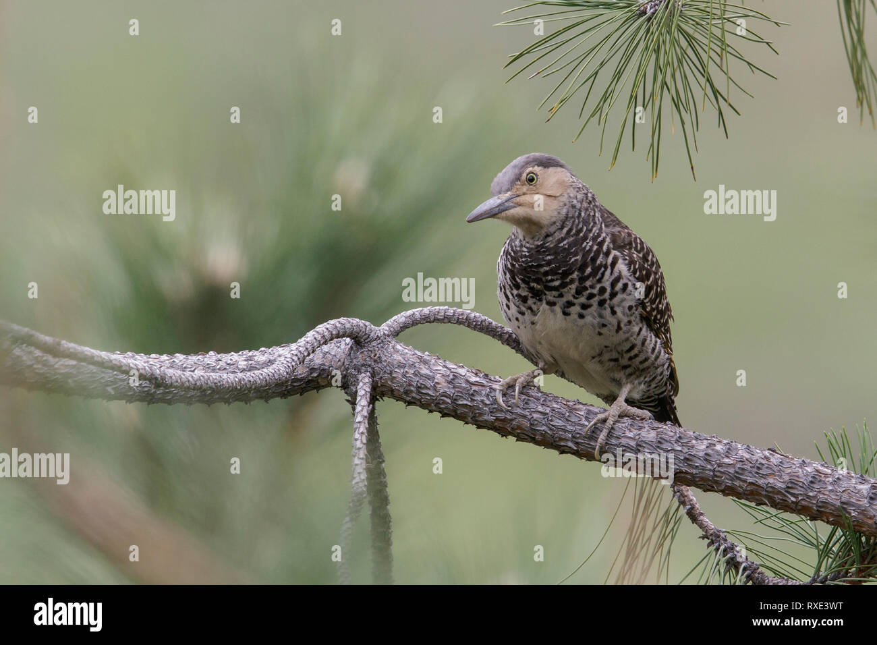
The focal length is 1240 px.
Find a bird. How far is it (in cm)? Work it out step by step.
Location: (581, 292)
Edge pixels: (513, 160), (647, 419)
Size in pixels = sqrt((647 - 513)**2 + (419 - 160)**2) = 292 px
Physical size ~ 18.0 cm
Depth = focal length * physical size / size in pixels = 1240 * 18.0 / 292 = 76.4 cm
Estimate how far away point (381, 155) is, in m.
0.665
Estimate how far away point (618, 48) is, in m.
0.594
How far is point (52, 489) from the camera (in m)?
0.576
